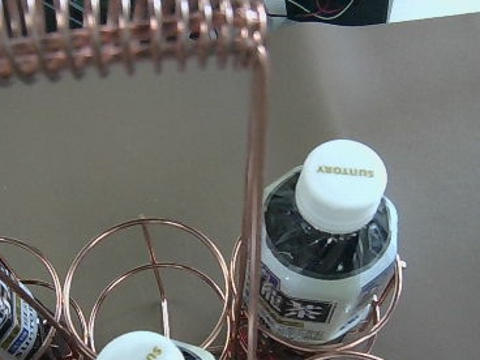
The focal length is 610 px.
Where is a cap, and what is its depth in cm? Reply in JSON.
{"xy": [342, 183], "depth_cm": 21.9}
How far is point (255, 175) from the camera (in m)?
0.155
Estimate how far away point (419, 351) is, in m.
0.406
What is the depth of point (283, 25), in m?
0.666
